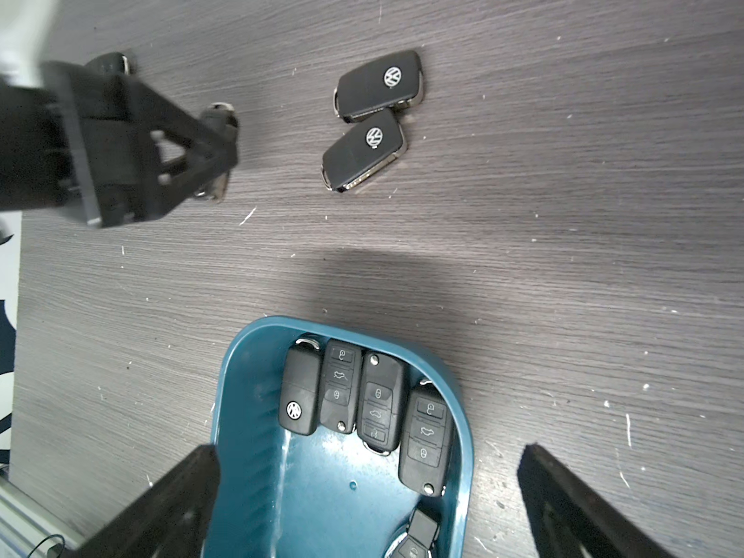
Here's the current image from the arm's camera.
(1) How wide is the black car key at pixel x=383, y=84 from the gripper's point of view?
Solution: Maybe 3.5 cm.
